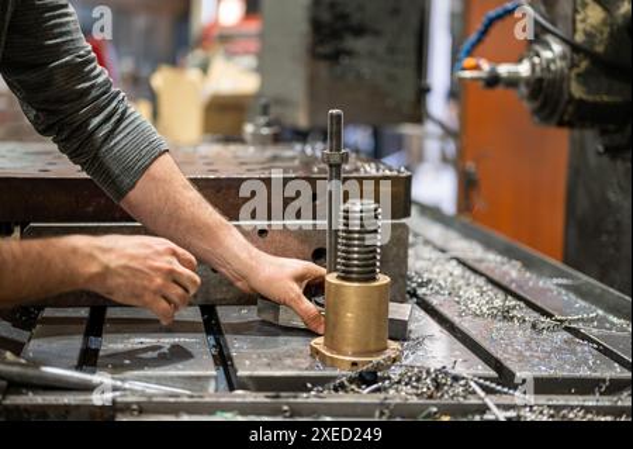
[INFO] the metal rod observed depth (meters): 1.70
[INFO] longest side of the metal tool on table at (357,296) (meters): 0.20
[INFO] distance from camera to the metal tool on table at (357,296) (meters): 1.61
